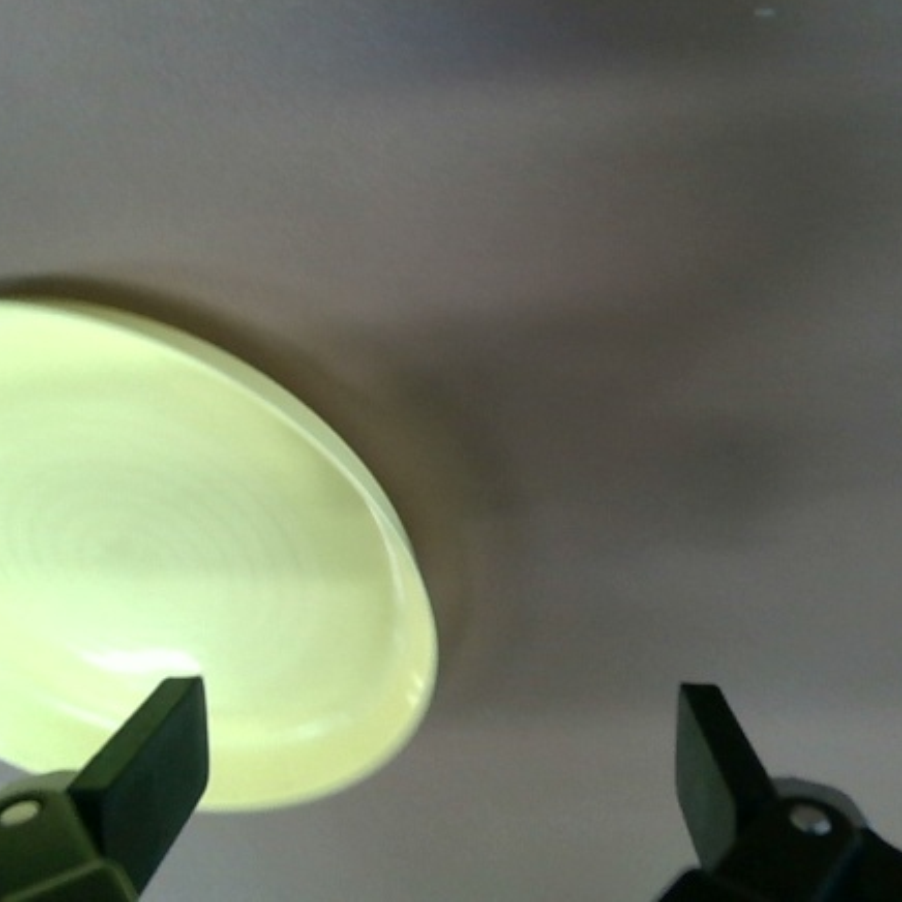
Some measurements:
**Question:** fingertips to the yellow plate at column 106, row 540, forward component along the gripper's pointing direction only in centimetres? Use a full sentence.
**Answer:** Moving straight along its axis, the tool tip reaches the level of the yellow plate at column 106, row 540 after 6.6 centimeters.

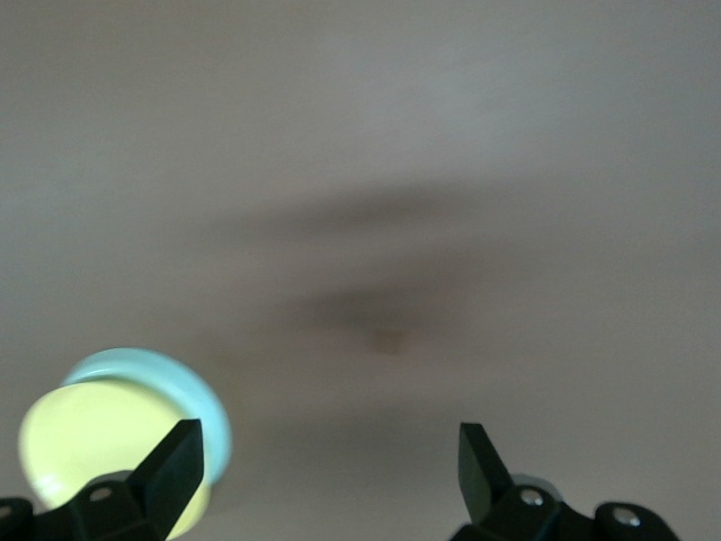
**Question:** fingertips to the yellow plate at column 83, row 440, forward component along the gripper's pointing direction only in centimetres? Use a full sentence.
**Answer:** Moving straight along its axis, the tool tip reaches the level of the yellow plate at column 83, row 440 after 23.0 centimeters.

